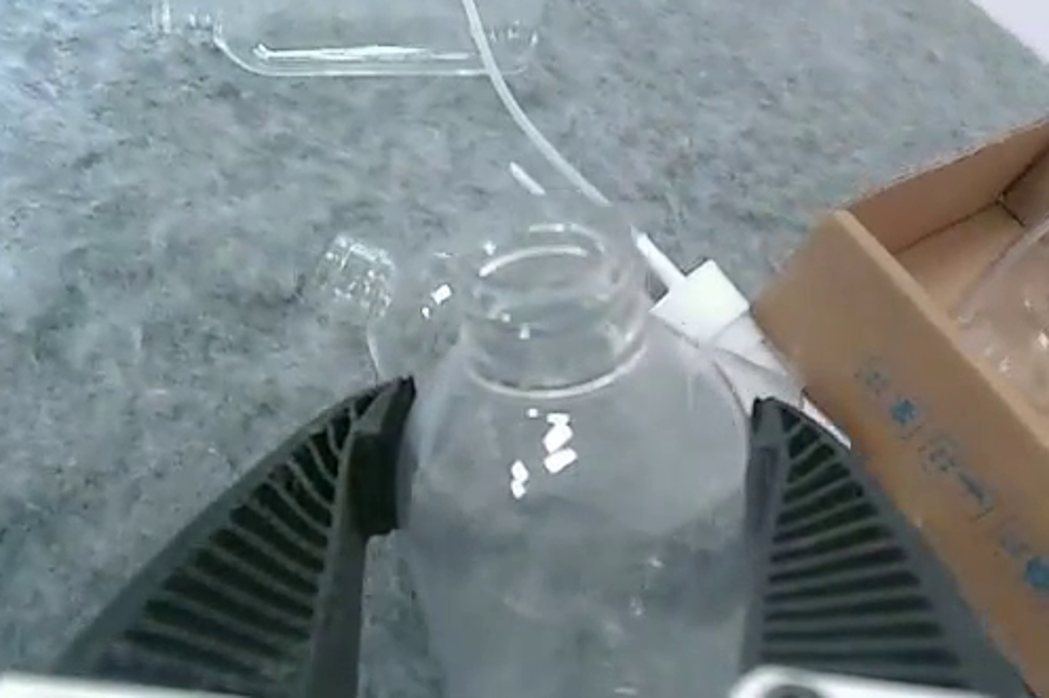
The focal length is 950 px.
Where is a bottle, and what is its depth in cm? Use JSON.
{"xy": [290, 1], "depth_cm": 30.9}
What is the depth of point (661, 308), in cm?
25.5
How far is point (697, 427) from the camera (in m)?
0.12
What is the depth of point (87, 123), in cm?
25.3
